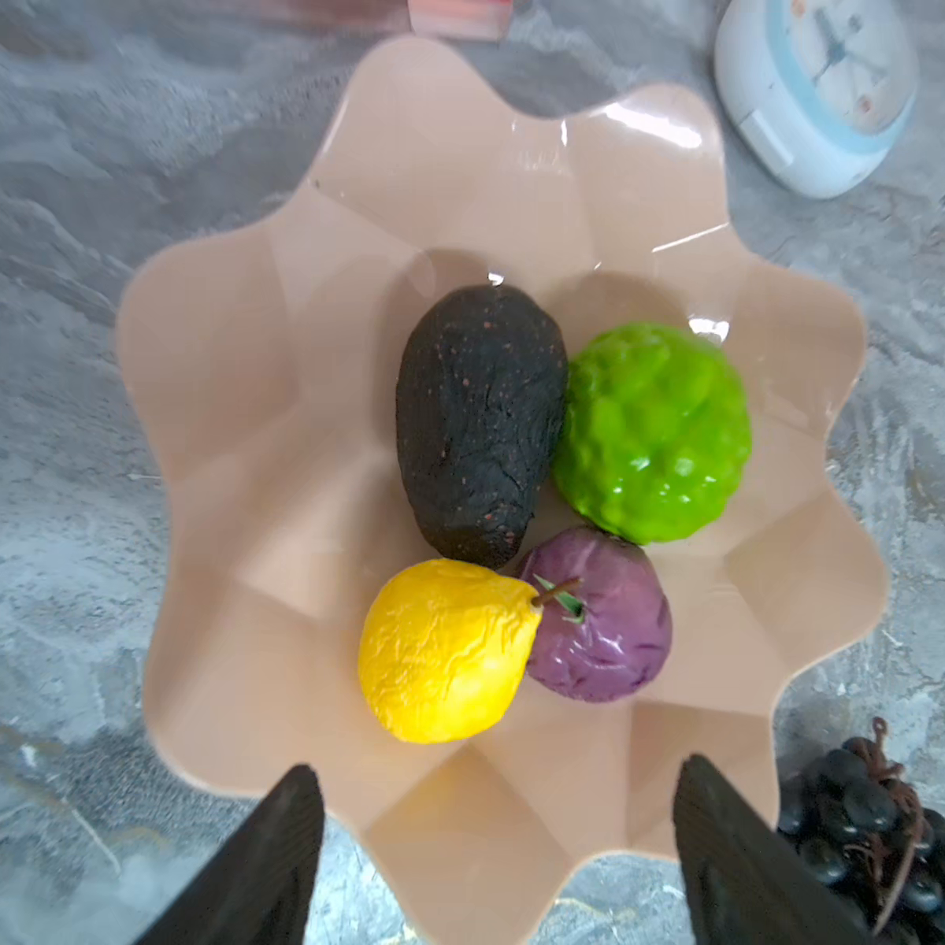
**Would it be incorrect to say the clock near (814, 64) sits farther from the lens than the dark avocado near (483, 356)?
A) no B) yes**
A

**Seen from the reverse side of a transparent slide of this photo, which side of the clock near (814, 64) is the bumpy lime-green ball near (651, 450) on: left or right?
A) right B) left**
A

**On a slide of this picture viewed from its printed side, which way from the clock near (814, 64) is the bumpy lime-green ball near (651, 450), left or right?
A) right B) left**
B

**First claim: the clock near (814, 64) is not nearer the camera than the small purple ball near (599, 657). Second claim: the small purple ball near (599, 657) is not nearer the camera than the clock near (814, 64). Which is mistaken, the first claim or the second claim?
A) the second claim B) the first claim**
A

